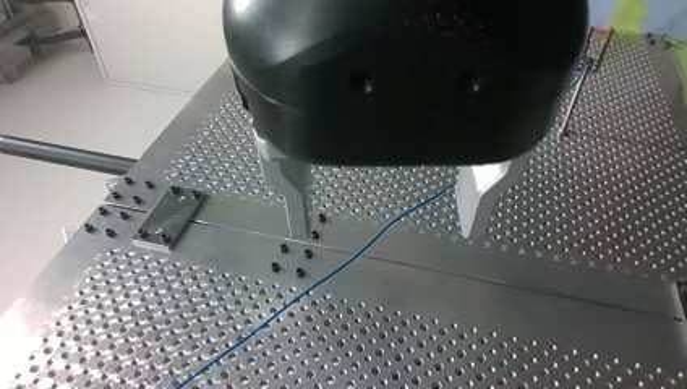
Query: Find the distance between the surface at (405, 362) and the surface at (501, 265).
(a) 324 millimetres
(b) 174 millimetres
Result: b
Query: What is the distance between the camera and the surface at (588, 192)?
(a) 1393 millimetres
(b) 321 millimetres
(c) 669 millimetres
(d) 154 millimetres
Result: c
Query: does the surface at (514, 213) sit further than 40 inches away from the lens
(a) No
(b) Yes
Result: a
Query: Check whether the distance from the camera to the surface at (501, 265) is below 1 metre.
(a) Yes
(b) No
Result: a
